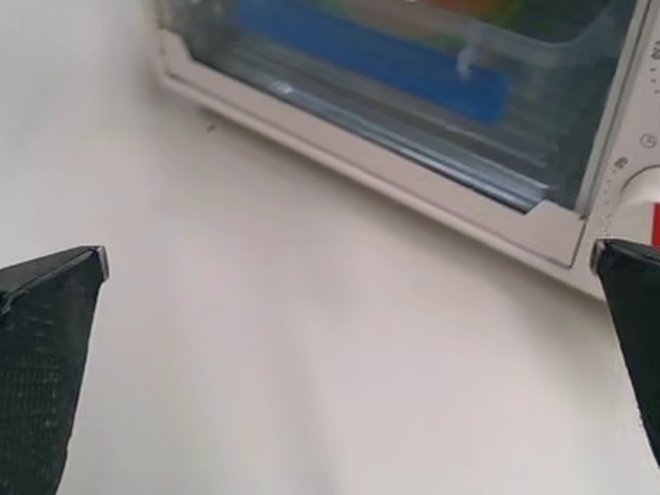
**Question:** Please compute the straight-line distance between the surface at column 538, row 188 and the surface at column 35, row 387. Measure in inches. Return JSON.
**Answer:** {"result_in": 10.3}

**Question:** What depth would a depth sensor at the camera report for the surface at column 35, row 387, in inches? Return JSON.
**Answer:** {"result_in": 3.1}

**Question:** Tell me if the surface at column 538, row 188 is beyond 27 inches from the camera. Return JSON.
**Answer:** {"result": false}

**Question:** Quick check: how far is the surface at column 371, row 290 from the surface at column 513, row 267, in inches? Return JSON.
**Answer:** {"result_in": 2.6}

**Question:** Give me the depth of the surface at column 513, row 267. Measure in inches. Return JSON.
**Answer:** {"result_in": 12.6}

